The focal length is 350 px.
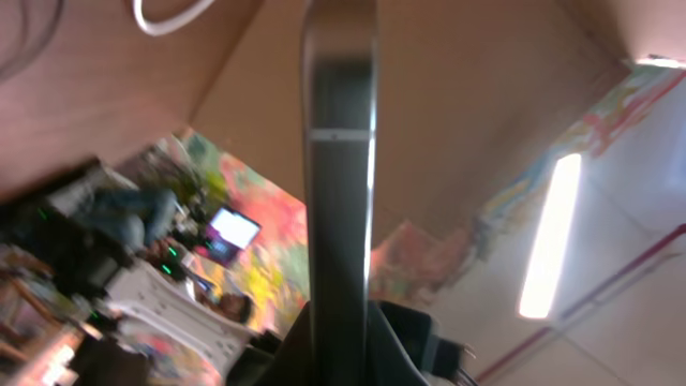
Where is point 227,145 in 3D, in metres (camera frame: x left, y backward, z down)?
(0.312, -0.934, -0.131)

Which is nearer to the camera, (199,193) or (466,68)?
(466,68)

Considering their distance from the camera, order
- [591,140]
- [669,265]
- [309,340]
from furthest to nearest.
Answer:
[591,140] > [669,265] > [309,340]

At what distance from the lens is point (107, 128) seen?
52.4cm

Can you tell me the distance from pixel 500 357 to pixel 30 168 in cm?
279.7

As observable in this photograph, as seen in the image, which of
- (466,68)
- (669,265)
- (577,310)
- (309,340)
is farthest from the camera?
(577,310)

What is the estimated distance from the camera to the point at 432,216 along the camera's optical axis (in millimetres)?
971

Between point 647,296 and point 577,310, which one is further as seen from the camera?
point 577,310

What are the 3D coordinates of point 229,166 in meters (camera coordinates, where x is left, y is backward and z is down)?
(0.800, -2.438, -0.192)

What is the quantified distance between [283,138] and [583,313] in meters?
2.307

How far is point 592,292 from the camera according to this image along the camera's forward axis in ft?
7.183

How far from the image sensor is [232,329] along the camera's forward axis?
0.461 metres

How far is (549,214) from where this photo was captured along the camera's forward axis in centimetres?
199.8

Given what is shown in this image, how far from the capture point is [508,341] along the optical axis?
2.444 meters

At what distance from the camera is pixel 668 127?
2.138 m

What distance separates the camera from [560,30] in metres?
0.774

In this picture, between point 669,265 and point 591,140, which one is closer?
point 669,265

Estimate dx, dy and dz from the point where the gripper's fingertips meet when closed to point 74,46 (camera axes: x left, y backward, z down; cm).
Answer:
(27.1, -25.2, -18.3)

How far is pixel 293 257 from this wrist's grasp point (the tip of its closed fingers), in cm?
271.3

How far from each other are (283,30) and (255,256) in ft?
7.184

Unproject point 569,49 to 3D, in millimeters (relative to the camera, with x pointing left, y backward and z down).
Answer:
(-518, -789, -331)

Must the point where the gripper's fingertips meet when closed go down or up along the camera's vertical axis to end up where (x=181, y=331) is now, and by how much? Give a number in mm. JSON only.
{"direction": "down", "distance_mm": 142}

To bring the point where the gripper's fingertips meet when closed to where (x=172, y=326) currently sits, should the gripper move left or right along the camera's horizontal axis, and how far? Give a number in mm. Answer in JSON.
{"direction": "left", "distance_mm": 218}

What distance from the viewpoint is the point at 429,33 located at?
77.9 centimetres

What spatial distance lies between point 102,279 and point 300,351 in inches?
18.90

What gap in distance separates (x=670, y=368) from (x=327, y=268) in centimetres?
272.5

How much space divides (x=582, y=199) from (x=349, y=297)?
2796 mm
